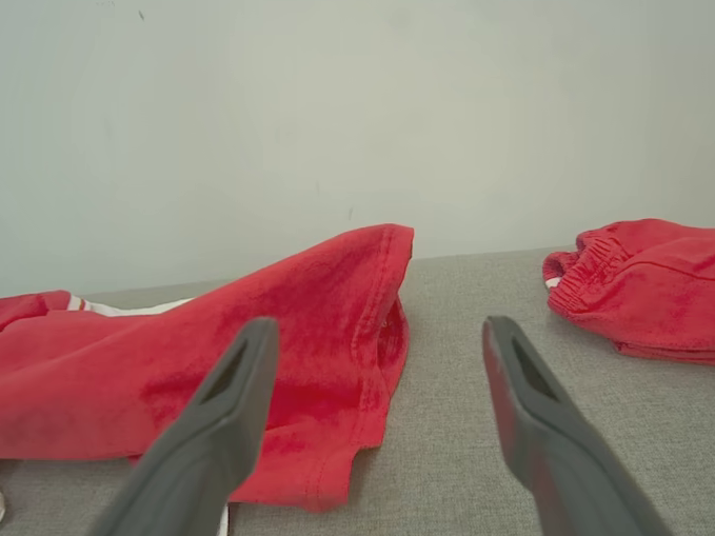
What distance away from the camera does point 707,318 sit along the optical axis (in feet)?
0.829

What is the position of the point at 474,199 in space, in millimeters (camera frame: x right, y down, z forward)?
(133, -78, 586)

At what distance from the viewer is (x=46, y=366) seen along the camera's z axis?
0.248 metres

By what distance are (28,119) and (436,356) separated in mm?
555

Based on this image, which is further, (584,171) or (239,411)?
(584,171)

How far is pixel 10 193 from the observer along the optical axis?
25.42 inches

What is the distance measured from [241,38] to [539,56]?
303 mm

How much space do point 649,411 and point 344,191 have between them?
422 mm

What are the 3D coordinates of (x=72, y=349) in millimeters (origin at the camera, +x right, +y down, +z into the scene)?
(-163, 47, 306)

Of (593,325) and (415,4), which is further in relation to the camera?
(415,4)

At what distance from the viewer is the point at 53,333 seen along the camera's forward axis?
0.322 metres

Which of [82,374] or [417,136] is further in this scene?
[417,136]

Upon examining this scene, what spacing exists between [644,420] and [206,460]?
234 mm

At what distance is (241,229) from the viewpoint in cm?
63.4

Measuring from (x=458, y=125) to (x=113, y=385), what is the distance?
1.424 feet

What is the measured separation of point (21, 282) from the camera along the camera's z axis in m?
0.697

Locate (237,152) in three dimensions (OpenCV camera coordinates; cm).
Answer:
(-13.4, -12.9, 59.4)

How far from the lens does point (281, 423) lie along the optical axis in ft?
0.837

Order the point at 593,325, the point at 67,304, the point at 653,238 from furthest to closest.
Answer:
the point at 67,304 → the point at 653,238 → the point at 593,325

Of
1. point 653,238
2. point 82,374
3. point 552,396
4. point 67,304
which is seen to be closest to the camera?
point 552,396

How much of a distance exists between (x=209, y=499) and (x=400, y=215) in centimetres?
54.6

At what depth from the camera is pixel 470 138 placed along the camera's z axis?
21.96 inches

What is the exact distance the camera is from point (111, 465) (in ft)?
0.902
